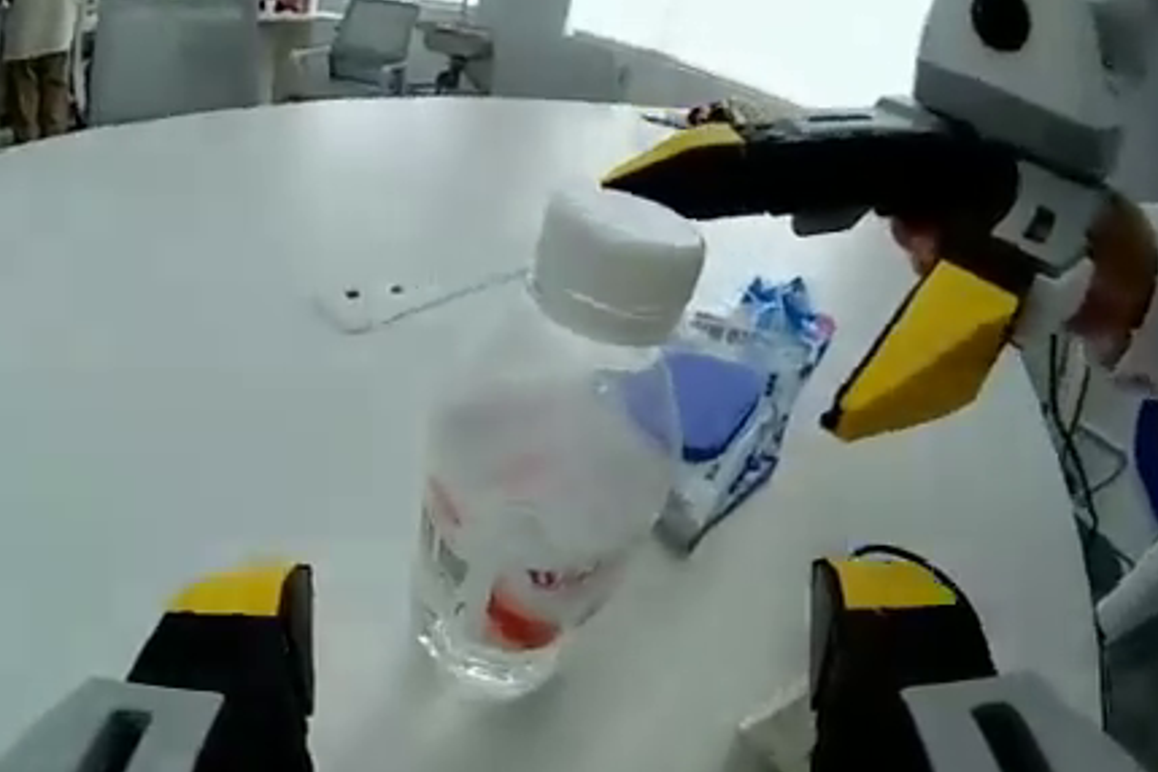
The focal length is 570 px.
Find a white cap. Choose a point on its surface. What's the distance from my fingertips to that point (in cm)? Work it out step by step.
Where the fingertips would meet: pixel (552, 538), depth ≈ 12.4 cm
White cap: pixel (619, 257), depth ≈ 9.8 cm
Ahead = object depth - fingertip depth = 9.8 - 12.4 = -2.6 cm
Right of the fingertips ≈ 1.2 cm
Down from the fingertips ≈ -6.1 cm
Total distance = sqrt(ahead^2 + right^2 + down^2) = sqrt((-2.6)^2 + 1.2^2 + (-6.1)^2) = 6.7 cm
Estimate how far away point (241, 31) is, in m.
1.157
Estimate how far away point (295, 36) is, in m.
2.790
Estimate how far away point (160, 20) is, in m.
1.003
